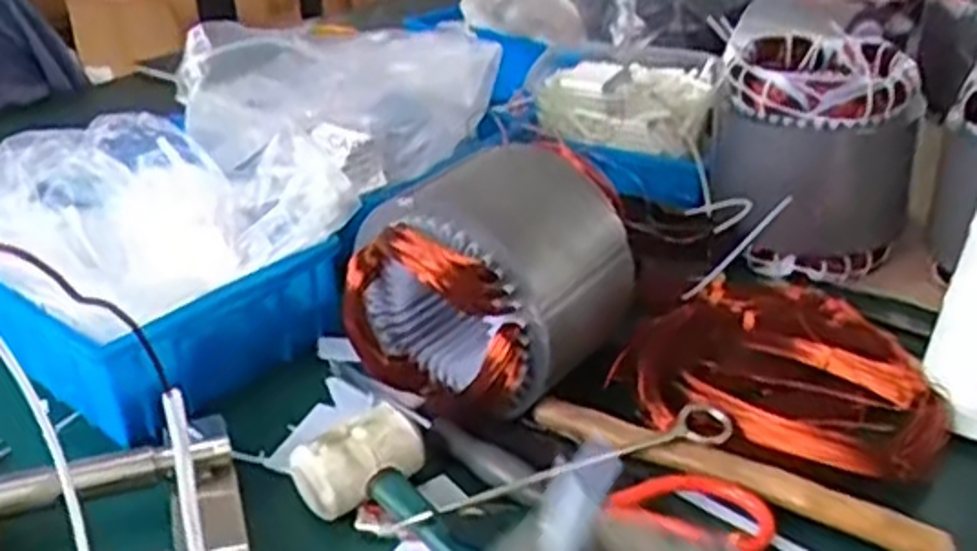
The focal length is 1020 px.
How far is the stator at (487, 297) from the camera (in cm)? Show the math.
Endpoints: (344, 284), (635, 284)
True size ~ 19.0 cm
Size in pixels = 635 - 344 = 291 px
Distance = focal length * true size / size in pixels = 1020 * 19.0 / 291 = 66.6 cm
